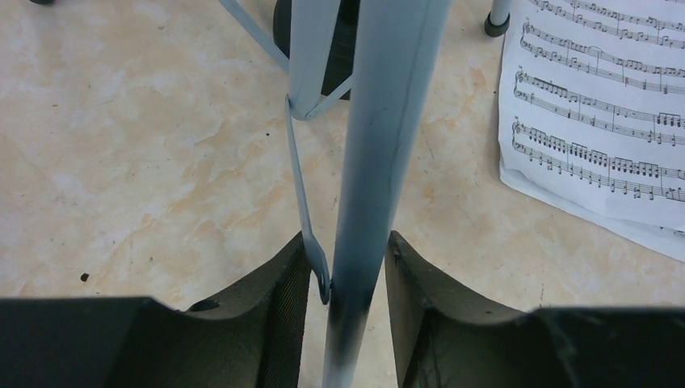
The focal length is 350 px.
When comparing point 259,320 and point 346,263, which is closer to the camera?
point 259,320

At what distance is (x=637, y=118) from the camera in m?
0.313

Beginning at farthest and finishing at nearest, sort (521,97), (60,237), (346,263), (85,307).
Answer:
(521,97)
(60,237)
(346,263)
(85,307)

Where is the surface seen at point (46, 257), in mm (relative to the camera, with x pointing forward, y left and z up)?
(203, 177, -37)

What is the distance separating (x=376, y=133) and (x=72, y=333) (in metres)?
0.059

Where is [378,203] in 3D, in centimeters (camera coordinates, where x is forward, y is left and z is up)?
(8.6, -0.7, -0.2)

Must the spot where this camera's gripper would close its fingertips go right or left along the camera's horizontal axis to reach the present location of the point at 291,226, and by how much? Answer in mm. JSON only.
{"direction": "left", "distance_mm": 38}

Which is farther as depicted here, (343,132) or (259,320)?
(343,132)

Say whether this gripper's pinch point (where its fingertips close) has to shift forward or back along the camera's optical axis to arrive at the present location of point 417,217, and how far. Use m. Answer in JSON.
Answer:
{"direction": "forward", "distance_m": 0.105}

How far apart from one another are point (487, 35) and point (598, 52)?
11.4 cm

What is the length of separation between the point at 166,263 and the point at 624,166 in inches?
14.53

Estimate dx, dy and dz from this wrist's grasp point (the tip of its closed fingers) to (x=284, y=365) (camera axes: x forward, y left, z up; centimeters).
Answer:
(-6.3, 1.6, -2.3)

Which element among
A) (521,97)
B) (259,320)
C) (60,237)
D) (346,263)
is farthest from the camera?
(521,97)

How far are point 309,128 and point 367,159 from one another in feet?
0.598

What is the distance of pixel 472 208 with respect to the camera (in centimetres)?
26.5

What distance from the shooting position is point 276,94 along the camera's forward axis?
255 millimetres

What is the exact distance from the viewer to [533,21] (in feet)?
1.050

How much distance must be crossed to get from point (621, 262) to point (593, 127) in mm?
117

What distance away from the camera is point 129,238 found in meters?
0.214

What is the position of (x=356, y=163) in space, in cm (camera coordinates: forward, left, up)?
(8.0, -0.2, 0.7)

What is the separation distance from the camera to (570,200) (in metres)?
0.282

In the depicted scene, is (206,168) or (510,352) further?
(206,168)

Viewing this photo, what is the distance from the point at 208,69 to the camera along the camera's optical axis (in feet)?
0.817

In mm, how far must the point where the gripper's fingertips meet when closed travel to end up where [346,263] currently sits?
49

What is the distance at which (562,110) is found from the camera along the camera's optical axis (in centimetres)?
30.3

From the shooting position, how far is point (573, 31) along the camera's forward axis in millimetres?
326

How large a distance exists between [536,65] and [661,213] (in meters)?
0.166
